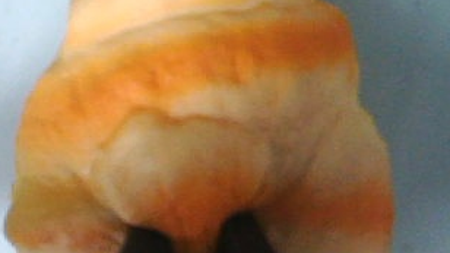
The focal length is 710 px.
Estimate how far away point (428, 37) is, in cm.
16.3
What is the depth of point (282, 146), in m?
0.12
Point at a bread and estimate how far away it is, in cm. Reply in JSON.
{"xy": [196, 101], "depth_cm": 11.4}
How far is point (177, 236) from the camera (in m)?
0.11
